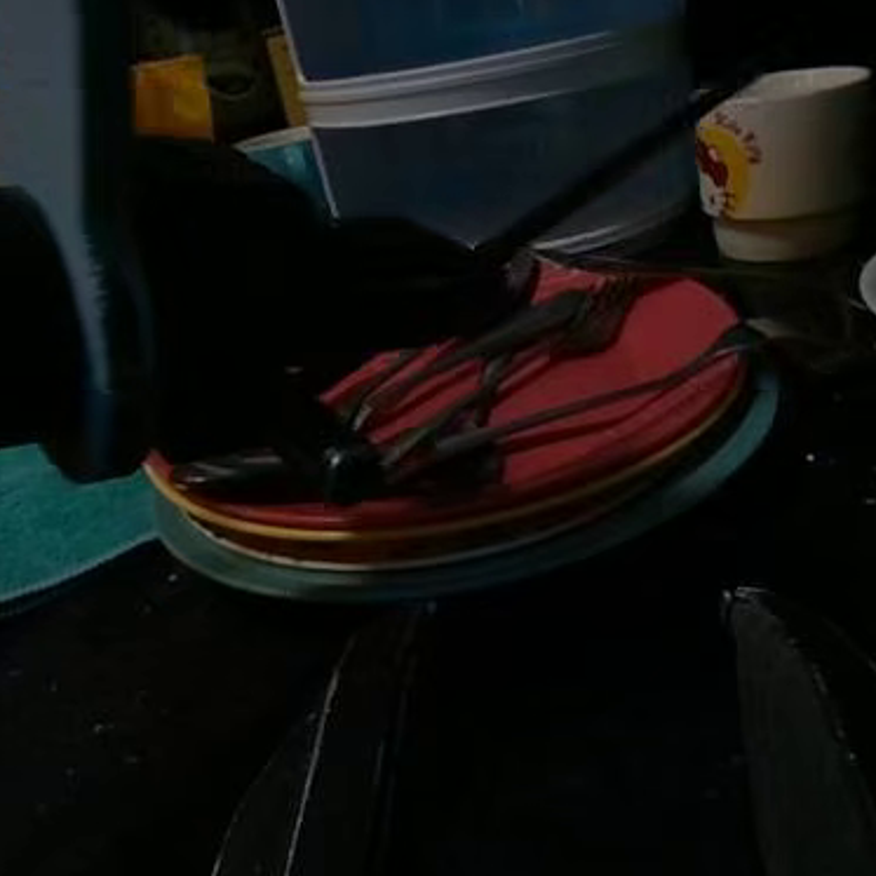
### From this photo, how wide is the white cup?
8cm

